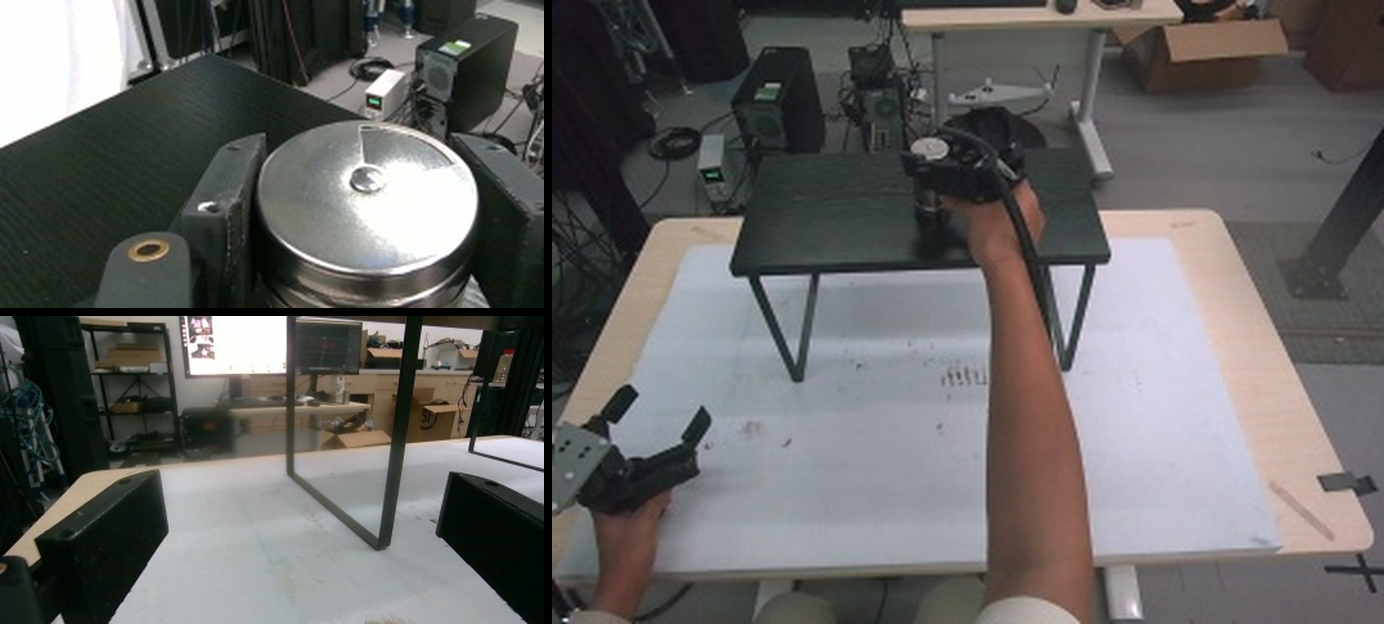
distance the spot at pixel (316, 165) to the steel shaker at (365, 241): 21 millimeters
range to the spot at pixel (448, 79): 1448 millimeters
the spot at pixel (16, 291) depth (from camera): 173 millimeters
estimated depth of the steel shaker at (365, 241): 70 millimeters
